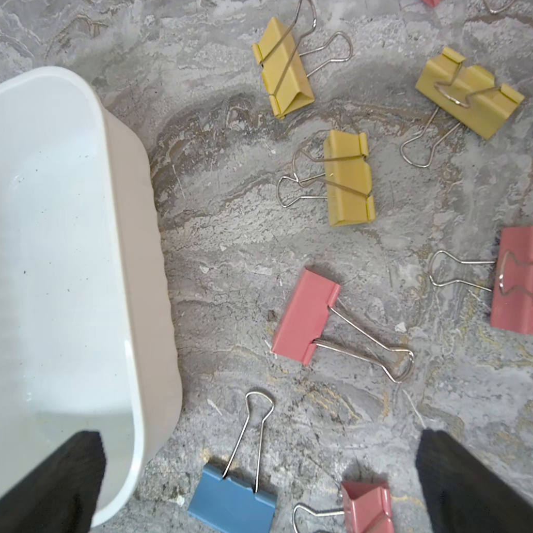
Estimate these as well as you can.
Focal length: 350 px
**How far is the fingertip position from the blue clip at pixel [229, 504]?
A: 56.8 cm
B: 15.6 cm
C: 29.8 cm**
B

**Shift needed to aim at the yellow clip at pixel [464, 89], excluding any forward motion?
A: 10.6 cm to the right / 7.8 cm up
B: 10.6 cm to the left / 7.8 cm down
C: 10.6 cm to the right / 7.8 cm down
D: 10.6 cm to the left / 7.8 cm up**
A

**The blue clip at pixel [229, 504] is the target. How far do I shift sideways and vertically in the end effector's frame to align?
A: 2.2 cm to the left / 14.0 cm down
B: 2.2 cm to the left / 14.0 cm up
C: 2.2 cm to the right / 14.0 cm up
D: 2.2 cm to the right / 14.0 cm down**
A

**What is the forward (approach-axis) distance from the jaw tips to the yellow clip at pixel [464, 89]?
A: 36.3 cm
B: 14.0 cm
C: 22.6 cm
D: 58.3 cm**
B

